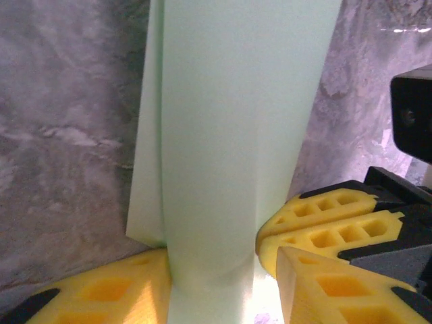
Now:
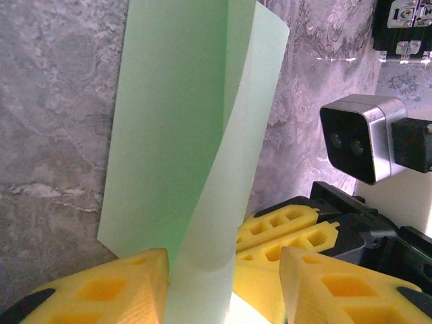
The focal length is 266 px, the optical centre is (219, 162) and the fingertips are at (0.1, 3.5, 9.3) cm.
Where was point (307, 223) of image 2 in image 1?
[362, 210]
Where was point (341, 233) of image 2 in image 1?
[406, 226]
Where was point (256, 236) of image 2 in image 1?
[301, 219]
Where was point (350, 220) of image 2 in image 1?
[417, 211]
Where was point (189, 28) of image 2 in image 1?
out of view
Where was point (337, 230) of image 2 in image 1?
[401, 221]
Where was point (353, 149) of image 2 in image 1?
[430, 128]
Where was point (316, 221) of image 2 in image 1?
[373, 209]
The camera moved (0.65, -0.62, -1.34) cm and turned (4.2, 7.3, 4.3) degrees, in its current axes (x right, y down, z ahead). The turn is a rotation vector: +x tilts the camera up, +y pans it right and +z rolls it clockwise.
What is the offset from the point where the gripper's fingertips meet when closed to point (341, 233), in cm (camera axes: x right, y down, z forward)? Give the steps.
In image 1: (406, 226)
Lens distortion: small
Corrected for the turn = (406, 226) rotated by (-4.2, -7.3, -4.3) degrees = (367, 229)
Shift in x = 367 − 341 = 26 px
Pixels from centre = 367 − 219 = 148 px
Depth = (focal length × move right − pixels from centre × move ahead) ÷ shift = (266 × 0.65 − 148 × (-1.34)) ÷ 26 = (172.9 − (-198.32)) ÷ 26 = 371.22 ÷ 26 = 14.3 cm
Right of the camera ≈ 6.7 cm
Down from the camera ≈ 3.9 cm
Offset = (right, down, depth) − fingertips = (6.7, 3.9, 14.3) − (0.1, 3.5, 9.3) = (6.6, 0.4, 5.0) cm
Would the fingertips close on that exact spot? no
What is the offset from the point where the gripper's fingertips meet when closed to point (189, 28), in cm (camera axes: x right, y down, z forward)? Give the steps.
In image 1: out of view, so can't triangulate
Depth ≈ 8.3 cm
Right of the camera = (x − centre x) × depth ÷ focal length = (189 − 219) × 8.3 ÷ 266 = -0.9 cm
Down from the camera = (y − centre y) × depth ÷ focal length = (28 − 162) × 8.3 ÷ 266 = -4.2 cm
Offset = (right, down, depth) − fingertips = (-0.9, -4.2, 8.3) − (0.1, 3.5, 9.3) = (-1.0, -7.7, -1.0) cm
Would the fingertips close on that exact spot? no
